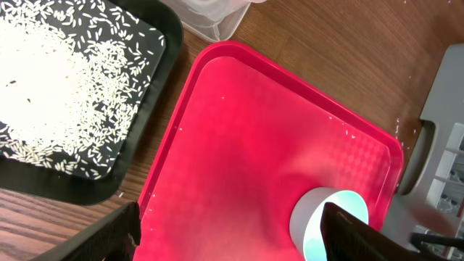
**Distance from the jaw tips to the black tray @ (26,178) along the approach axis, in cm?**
8.5 cm along the approach axis.

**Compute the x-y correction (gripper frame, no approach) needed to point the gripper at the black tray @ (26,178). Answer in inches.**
You'd move 6.7 in left and 1.9 in down.

